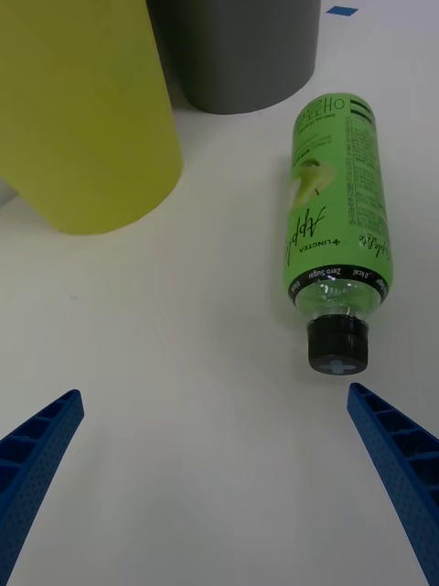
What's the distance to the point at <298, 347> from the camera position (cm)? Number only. 22.9
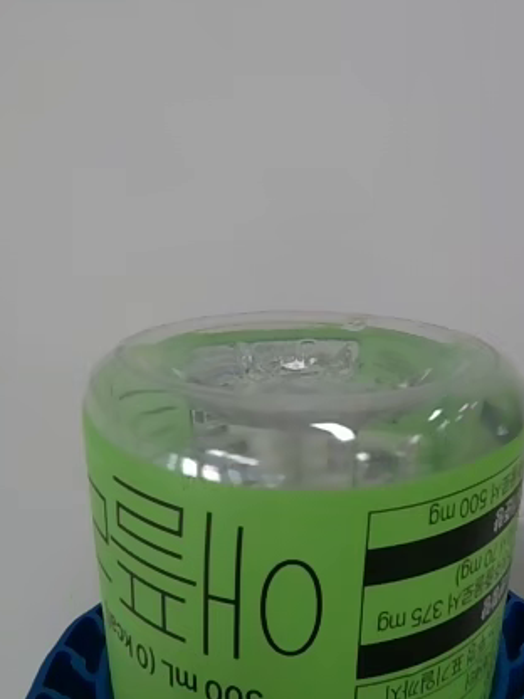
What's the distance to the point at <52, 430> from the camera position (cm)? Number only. 49.3
